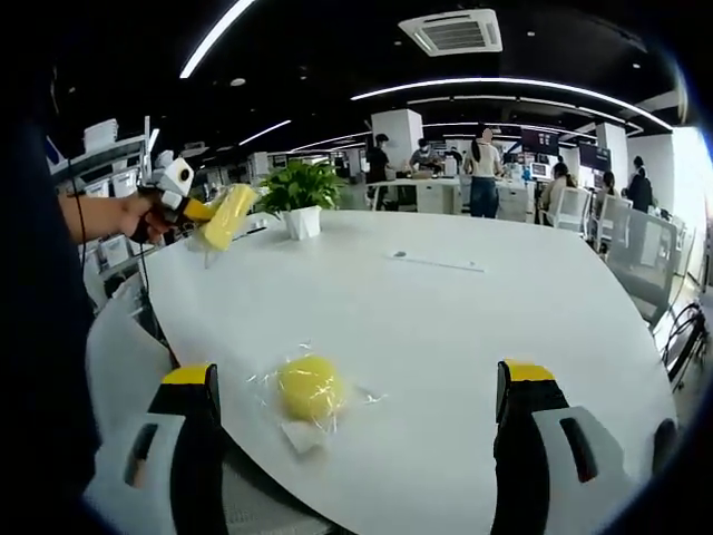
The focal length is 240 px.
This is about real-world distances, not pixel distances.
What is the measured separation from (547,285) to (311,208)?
2.729 feet

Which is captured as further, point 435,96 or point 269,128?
point 269,128

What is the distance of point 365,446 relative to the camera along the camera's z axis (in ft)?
0.621

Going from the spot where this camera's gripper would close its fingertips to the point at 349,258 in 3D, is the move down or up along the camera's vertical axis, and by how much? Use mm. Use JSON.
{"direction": "up", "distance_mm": 73}

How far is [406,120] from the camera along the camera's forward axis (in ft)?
15.446

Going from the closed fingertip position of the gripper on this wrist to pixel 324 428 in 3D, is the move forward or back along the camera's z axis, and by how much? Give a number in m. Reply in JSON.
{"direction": "forward", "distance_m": 0.086}

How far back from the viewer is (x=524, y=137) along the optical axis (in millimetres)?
2139

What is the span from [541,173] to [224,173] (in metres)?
7.132

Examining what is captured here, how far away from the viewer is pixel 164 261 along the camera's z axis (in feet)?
3.130

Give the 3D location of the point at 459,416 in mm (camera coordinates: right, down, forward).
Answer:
(114, 172, 206)

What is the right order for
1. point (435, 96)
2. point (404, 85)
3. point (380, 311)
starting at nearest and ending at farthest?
point (380, 311) < point (404, 85) < point (435, 96)

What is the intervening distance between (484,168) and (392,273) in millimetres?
2448

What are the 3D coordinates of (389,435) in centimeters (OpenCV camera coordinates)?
(3.3, 18.2, 20.0)

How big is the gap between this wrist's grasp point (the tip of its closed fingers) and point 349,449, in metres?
0.150

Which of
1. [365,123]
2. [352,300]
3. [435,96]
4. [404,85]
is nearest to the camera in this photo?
[352,300]

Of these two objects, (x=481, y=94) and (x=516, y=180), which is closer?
(x=481, y=94)

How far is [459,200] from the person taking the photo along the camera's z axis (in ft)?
10.492

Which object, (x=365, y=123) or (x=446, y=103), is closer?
(x=446, y=103)

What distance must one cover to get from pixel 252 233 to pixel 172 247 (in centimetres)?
69.4

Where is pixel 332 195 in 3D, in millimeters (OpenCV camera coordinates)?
(-103, -276, 919)

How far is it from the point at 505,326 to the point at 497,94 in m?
5.232

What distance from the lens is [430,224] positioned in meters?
1.003

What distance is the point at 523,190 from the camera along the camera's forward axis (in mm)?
2352

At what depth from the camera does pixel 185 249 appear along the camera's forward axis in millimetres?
1142

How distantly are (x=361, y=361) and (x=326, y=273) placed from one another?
33.8 cm

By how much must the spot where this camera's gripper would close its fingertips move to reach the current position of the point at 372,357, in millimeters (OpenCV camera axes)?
(10, 80, 194)

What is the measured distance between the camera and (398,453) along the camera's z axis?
6.98 inches
